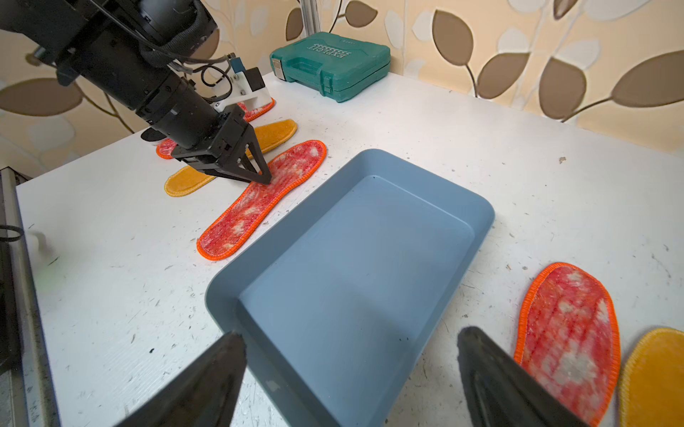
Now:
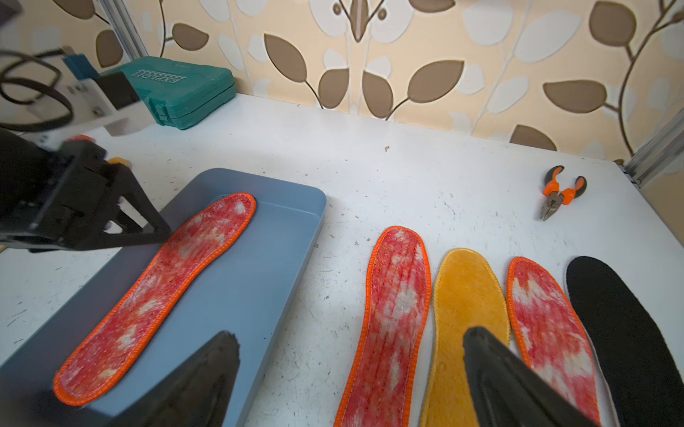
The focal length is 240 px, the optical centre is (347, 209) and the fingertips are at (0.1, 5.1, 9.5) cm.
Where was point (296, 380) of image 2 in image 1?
[424, 390]
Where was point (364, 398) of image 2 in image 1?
out of view
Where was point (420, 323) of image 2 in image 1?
[597, 407]
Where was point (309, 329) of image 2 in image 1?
[442, 342]
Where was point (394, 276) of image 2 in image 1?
[561, 328]
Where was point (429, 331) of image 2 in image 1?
[609, 423]
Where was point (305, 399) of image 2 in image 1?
[431, 416]
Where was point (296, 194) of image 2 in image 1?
[453, 195]
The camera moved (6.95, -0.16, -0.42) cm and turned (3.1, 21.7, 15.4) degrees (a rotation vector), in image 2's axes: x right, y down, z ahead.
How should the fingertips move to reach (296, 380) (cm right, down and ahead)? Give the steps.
Match in image 1: (424, 390)
Lens distortion: small
Corrected for the turn = (424, 390) rotated by (-3.1, -21.7, -15.4) degrees = (377, 381)
Parallax in x = 377 - 296 = 81 px
Pixels from centre = 377 - 347 = 30 px
Depth = (focal length * move right - pixels from centre * move ahead) / parallax = (240 * 6.95 - 30 * (-0.42)) / 81 = (1668 - (-12.6)) / 81 = 1680.6 / 81 = 20.7 cm
Right of the camera ~ -4.4 cm
Down from the camera ~ 13.8 cm
From the fingertips = (right, down, depth) - fingertips = (-4.4, 13.8, 20.7) - (0.1, 5.1, 9.5) = (-4.5, 8.7, 11.2) cm
Between the fingers? no
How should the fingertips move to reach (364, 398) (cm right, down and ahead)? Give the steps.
Match in image 1: out of view, so can't triangulate
Depth by eye ~ 20.5 cm
Right of the camera ~ 1.4 cm
Down from the camera ~ 15.1 cm
From the fingertips = (right, down, depth) - fingertips = (1.4, 15.1, 20.5) - (0.1, 5.1, 9.5) = (1.3, 10.0, 11.0) cm
Between the fingers? no
